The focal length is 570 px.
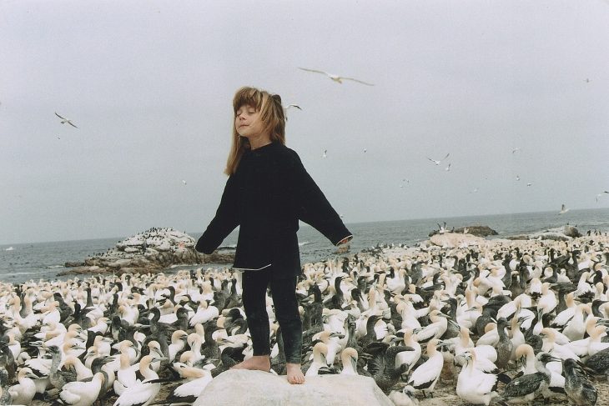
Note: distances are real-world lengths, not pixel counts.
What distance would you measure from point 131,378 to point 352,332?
3.23 m

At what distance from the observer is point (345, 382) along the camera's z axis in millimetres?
4805

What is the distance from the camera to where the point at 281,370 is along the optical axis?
25.0ft

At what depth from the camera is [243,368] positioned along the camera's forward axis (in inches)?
199

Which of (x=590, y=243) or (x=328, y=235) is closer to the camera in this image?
(x=328, y=235)

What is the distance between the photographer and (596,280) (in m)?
12.8

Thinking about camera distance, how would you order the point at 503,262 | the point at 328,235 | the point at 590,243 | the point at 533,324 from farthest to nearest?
1. the point at 590,243
2. the point at 503,262
3. the point at 533,324
4. the point at 328,235

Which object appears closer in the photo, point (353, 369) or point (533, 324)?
point (353, 369)

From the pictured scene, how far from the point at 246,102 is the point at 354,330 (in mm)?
5024

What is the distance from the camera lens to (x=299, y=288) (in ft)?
52.2

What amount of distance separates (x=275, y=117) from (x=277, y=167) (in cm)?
45

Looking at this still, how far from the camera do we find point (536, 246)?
2452cm

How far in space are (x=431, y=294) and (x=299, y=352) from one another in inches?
329

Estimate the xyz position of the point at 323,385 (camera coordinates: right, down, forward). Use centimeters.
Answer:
(15, 151, 468)

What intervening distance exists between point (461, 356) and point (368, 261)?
18.1 meters

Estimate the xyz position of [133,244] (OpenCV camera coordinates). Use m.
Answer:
(-13.89, 3.38, 45.97)

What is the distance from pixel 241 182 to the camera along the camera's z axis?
482cm

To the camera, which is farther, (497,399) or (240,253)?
(497,399)

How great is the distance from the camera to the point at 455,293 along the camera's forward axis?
41.6 ft

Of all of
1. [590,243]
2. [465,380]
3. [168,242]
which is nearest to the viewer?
[465,380]

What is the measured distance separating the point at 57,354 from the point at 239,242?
4.82 metres

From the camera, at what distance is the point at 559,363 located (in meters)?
6.93

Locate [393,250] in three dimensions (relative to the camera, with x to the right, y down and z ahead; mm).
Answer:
(5431, 2907, 34688)
